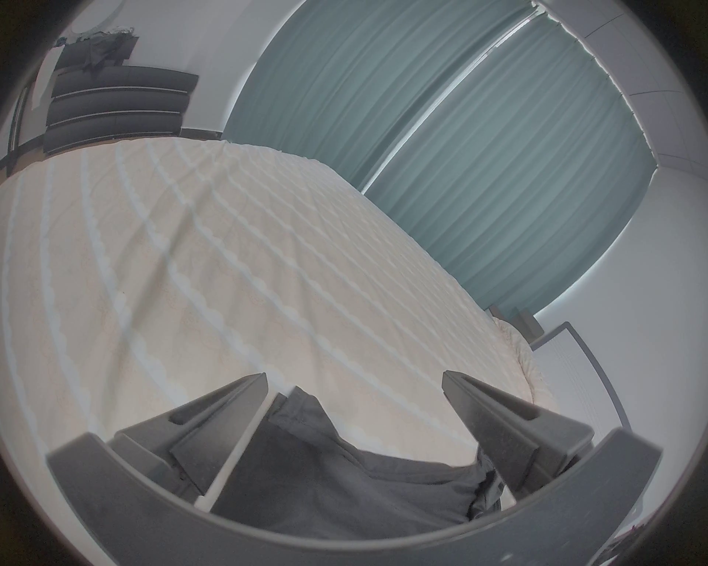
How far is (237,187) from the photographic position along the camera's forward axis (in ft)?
1.12

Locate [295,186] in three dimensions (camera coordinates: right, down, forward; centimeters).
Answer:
(-17.3, -29.0, 52.5)

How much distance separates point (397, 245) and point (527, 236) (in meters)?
1.19

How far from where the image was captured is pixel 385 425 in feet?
0.68

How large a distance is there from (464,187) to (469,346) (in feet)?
3.62

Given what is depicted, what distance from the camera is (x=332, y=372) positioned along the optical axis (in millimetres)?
218

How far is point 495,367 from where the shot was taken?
0.58 metres

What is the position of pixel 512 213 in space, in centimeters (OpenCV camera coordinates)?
(113.1, -49.7, 106.6)

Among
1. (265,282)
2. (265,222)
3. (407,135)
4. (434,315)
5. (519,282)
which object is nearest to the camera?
(265,282)

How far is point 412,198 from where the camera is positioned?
1264 mm

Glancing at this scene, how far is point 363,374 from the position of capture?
0.24 meters

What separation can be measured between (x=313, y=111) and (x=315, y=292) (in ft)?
5.29

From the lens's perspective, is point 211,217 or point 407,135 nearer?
point 211,217

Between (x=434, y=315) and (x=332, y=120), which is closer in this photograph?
(x=434, y=315)

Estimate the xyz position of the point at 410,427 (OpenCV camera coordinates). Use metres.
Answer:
(0.080, 0.203, 0.223)

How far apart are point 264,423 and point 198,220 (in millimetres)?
279

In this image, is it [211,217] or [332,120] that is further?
[332,120]

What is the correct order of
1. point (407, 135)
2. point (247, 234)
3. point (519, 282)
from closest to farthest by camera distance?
point (247, 234), point (407, 135), point (519, 282)

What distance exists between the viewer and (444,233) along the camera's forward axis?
4.276ft

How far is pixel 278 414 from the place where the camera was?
14.6 centimetres

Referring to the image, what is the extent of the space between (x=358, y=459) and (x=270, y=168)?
0.69 m

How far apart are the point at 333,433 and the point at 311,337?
0.12 meters

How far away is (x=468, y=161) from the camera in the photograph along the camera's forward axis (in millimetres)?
1027
